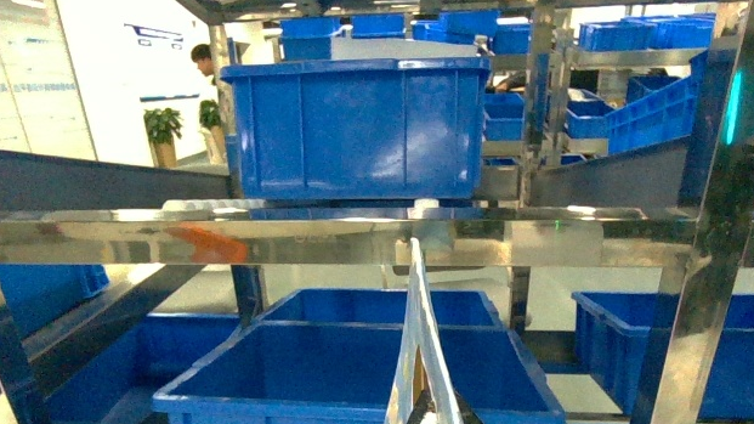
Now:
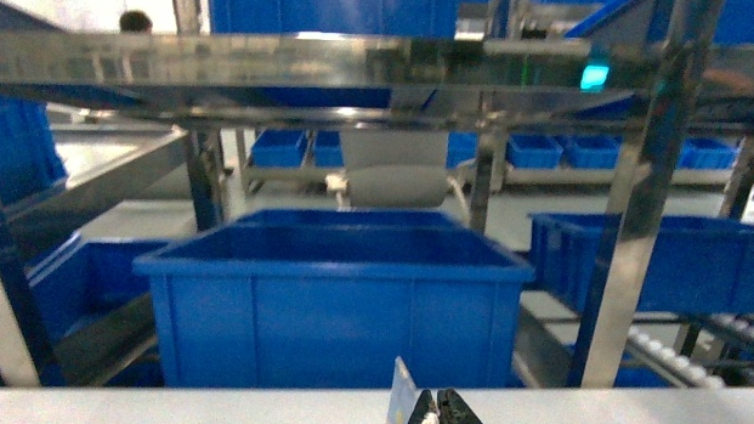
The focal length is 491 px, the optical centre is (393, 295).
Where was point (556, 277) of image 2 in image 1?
[603, 368]
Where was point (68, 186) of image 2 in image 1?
[106, 302]
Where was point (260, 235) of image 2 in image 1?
[291, 334]
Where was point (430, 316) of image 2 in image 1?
out of view
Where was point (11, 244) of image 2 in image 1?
[34, 392]
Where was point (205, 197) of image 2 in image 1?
[245, 281]
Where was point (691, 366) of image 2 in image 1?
out of view
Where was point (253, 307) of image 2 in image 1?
out of view
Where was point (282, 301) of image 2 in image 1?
out of view
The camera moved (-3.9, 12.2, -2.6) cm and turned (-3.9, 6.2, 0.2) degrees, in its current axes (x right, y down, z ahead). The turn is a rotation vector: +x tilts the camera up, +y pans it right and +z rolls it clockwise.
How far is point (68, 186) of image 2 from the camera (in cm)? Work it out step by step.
Match in image 1: (106, 302)
Lens distortion: small
Corrected for the turn = (106, 302) rotated by (3.9, -6.2, -0.2) degrees = (29, 269)
Disparity in y = 269 - 186 = 83 px
Pixels from centre = 269 - 295 = -26 px
Depth = (focal length · move down - pixels from centre · move ahead) / disparity = (491 · 12.2 - (-26) · (-2.6)) / 83 = (5990.2 - 67.6) / 83 = 5922.6 / 83 = 71.4 cm
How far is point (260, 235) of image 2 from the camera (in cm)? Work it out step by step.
Match in image 1: (291, 334)
Lens distortion: small
Corrected for the turn = (291, 334) rotated by (3.9, -6.2, -0.2) degrees = (235, 302)
Disparity in y = 302 - 235 = 67 px
Pixels from centre = 302 - 295 = 7 px
Depth = (focal length · move down - pixels from centre · move ahead) / disparity = (491 · 12.2 - 7 · (-2.6)) / 67 = (5990.2 - (-18.2)) / 67 = 6008.4 / 67 = 89.7 cm
